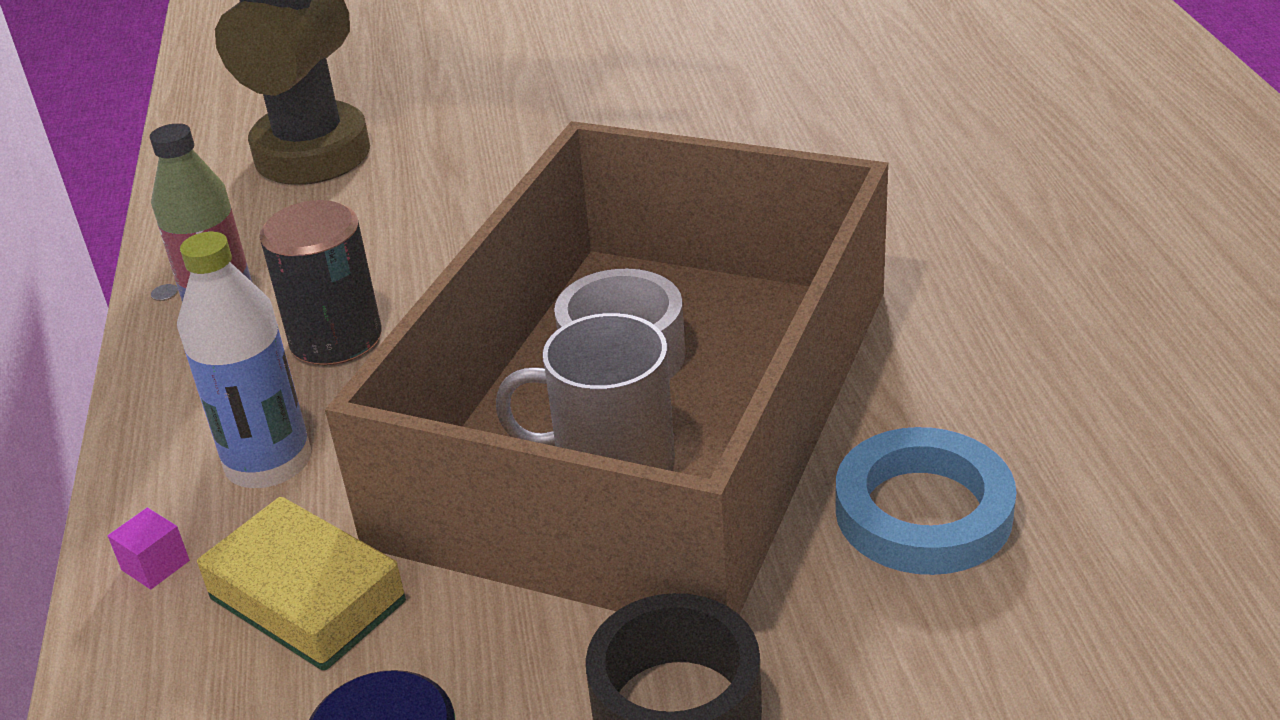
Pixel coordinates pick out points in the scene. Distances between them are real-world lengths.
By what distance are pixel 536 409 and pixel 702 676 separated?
0.280m

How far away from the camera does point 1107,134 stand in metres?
1.348

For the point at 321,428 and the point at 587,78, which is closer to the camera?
the point at 321,428

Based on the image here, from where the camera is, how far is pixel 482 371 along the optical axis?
3.583 feet

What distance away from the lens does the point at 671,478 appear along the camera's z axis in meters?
0.842

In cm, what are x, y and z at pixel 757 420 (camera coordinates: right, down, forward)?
(7.0, 3.6, 87.7)

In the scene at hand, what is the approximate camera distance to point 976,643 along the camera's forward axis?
885mm

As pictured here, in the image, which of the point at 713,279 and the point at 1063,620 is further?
the point at 713,279

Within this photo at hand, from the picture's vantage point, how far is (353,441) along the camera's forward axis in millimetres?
923

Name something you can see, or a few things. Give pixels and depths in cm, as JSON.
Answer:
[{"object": "sponge", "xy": [302, 582], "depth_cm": 91.5}]

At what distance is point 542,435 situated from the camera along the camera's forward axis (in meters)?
1.019

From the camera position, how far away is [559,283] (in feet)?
3.930

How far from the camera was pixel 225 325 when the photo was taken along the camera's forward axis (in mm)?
964

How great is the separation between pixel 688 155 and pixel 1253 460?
46.7 cm

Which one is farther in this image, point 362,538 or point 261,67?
point 261,67

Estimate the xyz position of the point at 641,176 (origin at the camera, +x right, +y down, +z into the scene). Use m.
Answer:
(0.001, -0.147, 1.182)

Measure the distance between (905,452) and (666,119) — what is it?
21.54 inches

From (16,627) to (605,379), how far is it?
866 millimetres
